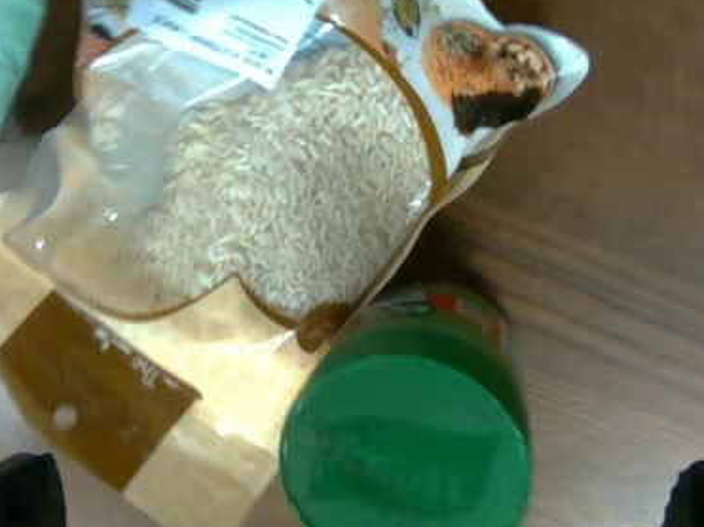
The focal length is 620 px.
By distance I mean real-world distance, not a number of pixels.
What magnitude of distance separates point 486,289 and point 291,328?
0.073 metres

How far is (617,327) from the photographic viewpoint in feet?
0.716

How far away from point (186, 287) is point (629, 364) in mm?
159

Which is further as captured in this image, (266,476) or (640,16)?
(266,476)

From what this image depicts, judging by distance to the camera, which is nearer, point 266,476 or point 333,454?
point 333,454

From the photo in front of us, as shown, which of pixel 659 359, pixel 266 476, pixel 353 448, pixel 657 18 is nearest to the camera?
pixel 353 448

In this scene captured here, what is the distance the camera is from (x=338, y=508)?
0.532 feet

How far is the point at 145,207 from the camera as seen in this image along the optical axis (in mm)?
220

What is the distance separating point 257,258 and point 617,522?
16.9 centimetres

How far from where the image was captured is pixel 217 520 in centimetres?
24.2

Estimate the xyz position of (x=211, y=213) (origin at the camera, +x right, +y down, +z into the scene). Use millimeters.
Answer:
(-48, -17, 213)

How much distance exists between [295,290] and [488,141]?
80 millimetres

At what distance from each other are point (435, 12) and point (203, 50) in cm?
7.2

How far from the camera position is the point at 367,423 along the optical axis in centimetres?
15.6

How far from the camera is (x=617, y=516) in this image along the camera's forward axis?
0.761 feet

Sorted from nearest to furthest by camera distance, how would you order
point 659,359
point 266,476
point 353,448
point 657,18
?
point 353,448, point 657,18, point 659,359, point 266,476

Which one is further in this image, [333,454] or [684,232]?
[684,232]

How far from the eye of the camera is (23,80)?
9.79 inches

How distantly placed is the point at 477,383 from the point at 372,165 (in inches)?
3.22

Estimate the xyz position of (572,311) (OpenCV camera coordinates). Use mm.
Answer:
(79, 17, 221)

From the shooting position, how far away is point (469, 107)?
18.9 cm

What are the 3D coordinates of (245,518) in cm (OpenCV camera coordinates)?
(-4.7, 11.2, 26.9)

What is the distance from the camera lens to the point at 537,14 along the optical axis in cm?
20.4
